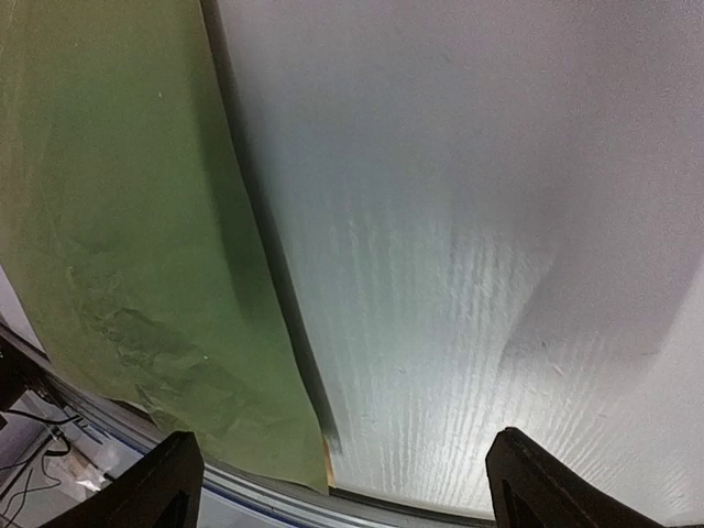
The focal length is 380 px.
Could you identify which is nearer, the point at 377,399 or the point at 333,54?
the point at 333,54

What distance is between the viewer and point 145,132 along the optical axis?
0.10 meters

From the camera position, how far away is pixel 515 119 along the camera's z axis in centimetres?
7.1

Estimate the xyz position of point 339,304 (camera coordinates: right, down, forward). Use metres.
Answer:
(-0.001, 0.012, 0.117)

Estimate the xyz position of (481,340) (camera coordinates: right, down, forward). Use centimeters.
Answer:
(4.1, 2.3, 10.6)

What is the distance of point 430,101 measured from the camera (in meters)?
0.07

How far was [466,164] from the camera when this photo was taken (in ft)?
0.26

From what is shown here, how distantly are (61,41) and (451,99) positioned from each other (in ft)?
0.45

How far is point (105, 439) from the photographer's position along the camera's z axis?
341 millimetres

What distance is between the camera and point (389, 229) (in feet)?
0.32

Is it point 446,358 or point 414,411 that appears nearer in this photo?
point 446,358

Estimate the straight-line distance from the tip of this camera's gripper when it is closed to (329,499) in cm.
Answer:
15.0

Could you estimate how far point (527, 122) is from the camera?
2.77 inches

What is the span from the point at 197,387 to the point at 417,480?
119 mm

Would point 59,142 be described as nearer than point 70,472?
Yes

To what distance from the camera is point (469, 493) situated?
0.16m

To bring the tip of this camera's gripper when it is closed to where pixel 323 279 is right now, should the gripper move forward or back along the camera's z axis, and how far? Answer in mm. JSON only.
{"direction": "forward", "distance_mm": 20}

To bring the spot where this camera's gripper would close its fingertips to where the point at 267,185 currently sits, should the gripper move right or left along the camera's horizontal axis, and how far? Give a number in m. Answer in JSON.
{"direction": "left", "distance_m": 0.023}

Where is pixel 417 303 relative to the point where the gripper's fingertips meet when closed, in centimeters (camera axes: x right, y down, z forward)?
(1.9, -4.0, 1.3)

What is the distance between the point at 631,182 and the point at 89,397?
39.8 centimetres

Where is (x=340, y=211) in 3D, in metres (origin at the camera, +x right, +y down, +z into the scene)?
(-0.001, -0.014, 0.099)

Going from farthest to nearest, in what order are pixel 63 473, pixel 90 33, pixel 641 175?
pixel 63 473 → pixel 90 33 → pixel 641 175

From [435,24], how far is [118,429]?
38.6cm

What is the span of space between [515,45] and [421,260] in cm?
5.8

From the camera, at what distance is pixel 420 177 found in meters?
0.09

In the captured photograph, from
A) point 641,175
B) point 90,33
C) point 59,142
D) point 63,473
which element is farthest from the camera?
point 63,473

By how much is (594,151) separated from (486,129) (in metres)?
0.03
